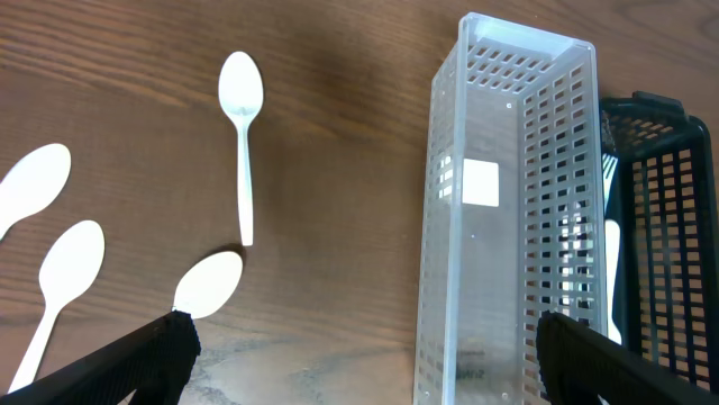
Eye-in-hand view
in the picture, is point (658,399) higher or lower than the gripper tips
lower
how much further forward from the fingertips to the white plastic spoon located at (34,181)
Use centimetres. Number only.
18.8
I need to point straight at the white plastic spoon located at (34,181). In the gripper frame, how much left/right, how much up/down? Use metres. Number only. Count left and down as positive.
(+0.255, +0.037)
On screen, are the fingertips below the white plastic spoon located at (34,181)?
yes
